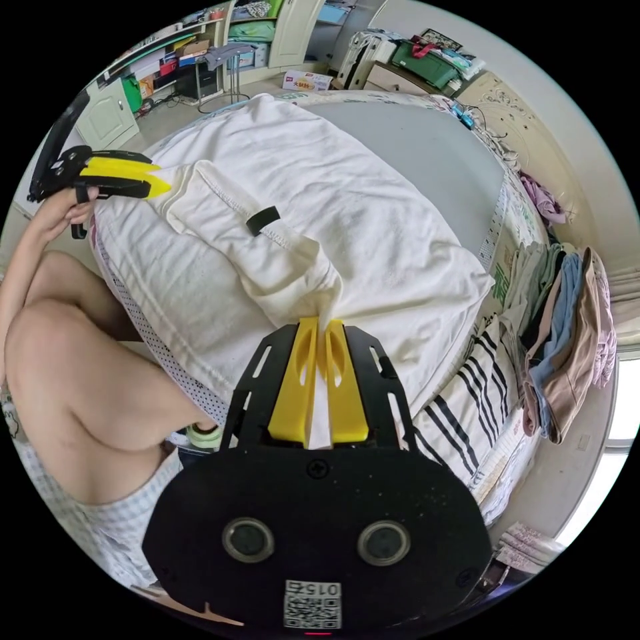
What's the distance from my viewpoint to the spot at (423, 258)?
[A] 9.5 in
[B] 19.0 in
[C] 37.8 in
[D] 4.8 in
[A] 9.5 in

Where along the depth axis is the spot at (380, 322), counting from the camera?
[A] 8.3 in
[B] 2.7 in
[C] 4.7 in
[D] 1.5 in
[A] 8.3 in

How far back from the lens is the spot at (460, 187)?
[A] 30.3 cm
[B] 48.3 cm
[A] 30.3 cm

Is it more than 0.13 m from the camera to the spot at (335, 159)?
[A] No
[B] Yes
[B] Yes

